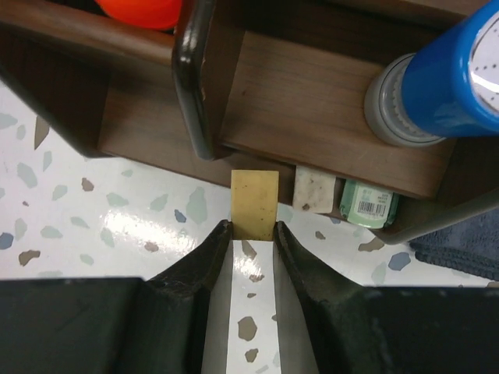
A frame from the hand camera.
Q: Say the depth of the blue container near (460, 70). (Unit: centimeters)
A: In this image, the depth of the blue container near (460, 70) is roughly 5.9 centimeters.
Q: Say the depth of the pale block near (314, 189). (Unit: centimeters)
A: In this image, the depth of the pale block near (314, 189) is roughly 15.5 centimeters.
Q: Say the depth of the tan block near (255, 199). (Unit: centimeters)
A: In this image, the depth of the tan block near (255, 199) is roughly 14.8 centimeters.
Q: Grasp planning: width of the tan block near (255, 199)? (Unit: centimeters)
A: For the tan block near (255, 199), the width is 2.2 centimeters.
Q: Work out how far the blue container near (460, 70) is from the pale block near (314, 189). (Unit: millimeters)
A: The distance separating the blue container near (460, 70) and the pale block near (314, 189) is roughly 99 millimeters.
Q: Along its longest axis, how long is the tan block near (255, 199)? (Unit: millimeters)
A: Measured end to end, the tan block near (255, 199) is approximately 34 millimeters.
